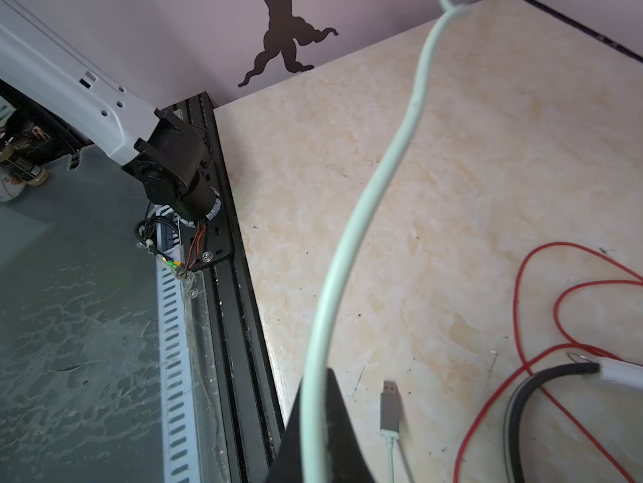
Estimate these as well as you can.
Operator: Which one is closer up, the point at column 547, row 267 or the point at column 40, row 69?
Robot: The point at column 40, row 69
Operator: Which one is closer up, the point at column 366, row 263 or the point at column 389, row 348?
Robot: The point at column 389, row 348
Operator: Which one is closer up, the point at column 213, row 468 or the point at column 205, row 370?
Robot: The point at column 213, row 468
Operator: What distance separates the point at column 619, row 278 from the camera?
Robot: About 31.0 centimeters
